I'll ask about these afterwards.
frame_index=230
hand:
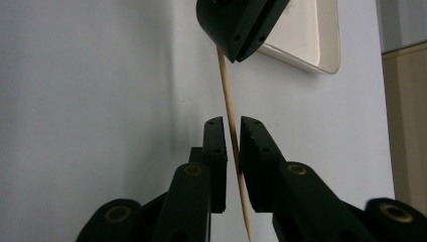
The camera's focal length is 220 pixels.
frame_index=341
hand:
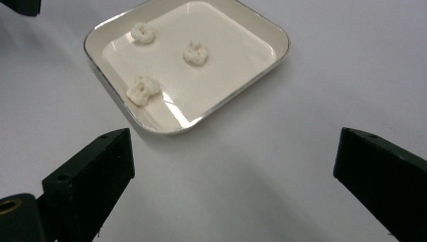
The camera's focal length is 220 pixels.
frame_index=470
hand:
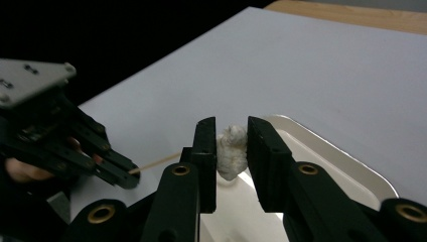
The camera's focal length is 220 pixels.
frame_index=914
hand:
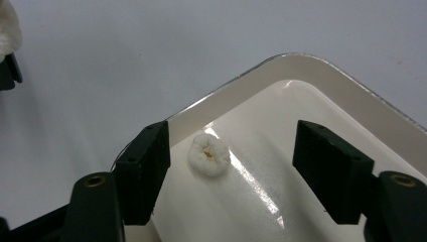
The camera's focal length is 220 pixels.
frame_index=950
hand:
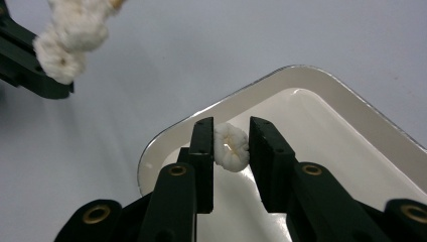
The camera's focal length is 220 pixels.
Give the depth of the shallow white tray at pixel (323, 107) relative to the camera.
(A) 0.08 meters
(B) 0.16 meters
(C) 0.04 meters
(B)
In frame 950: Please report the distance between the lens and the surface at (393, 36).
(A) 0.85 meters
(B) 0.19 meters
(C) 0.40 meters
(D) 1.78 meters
(B)
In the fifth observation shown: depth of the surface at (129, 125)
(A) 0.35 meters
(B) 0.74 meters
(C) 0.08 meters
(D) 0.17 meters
(D)
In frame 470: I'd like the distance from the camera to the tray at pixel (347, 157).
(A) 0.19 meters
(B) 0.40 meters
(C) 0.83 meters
(A)
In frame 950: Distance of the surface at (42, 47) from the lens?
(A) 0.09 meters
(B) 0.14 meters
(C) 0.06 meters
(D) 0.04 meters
(A)
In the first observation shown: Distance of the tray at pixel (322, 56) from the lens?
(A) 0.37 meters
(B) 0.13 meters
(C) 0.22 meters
(C)
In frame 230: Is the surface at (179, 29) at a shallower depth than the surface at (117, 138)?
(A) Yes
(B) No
(B)
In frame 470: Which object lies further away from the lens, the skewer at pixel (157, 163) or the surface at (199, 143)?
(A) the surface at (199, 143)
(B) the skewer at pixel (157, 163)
(B)
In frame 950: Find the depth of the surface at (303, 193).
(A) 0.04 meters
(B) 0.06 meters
(B)
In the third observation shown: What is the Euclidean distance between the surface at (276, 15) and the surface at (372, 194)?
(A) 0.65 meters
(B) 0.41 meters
(B)
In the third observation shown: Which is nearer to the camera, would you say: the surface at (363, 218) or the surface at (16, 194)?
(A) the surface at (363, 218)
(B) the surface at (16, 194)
(A)
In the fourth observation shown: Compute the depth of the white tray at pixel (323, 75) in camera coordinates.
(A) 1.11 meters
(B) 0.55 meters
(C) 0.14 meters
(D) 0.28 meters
(C)
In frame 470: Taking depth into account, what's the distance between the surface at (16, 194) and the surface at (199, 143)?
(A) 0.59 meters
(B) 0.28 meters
(B)
